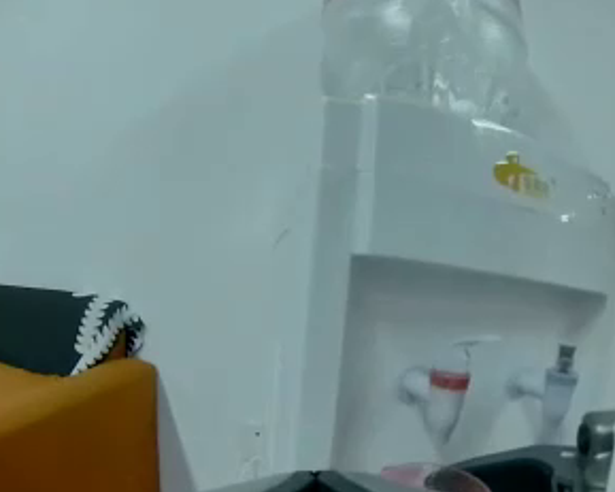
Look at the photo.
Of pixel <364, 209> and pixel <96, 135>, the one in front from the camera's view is pixel <364, 209>.
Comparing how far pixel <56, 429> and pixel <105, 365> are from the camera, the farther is pixel <105, 365>.
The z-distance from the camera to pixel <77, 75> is 0.725 metres.
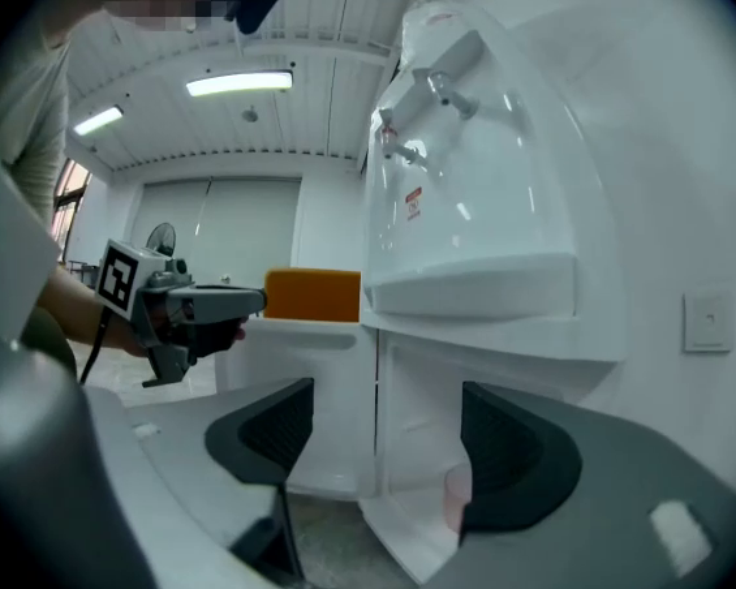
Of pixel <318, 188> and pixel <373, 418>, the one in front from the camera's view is pixel <373, 418>.
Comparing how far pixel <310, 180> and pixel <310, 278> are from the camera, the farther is pixel <310, 180>.
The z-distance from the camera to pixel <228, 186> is 2.950 metres.
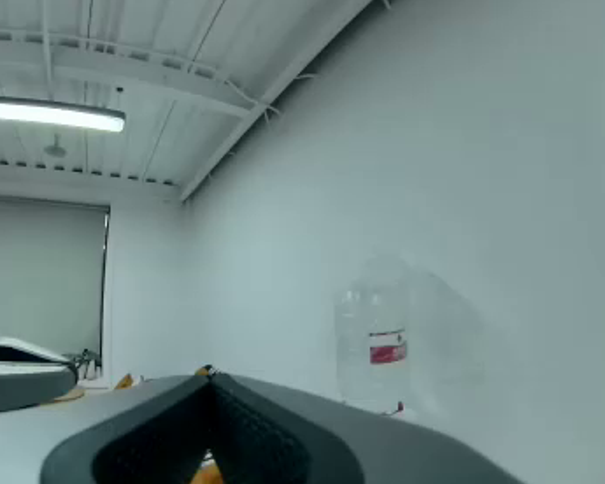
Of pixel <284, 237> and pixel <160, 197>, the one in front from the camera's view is pixel <284, 237>.
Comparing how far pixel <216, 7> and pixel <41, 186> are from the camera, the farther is pixel <41, 186>.
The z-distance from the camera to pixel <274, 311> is 1.865 metres.
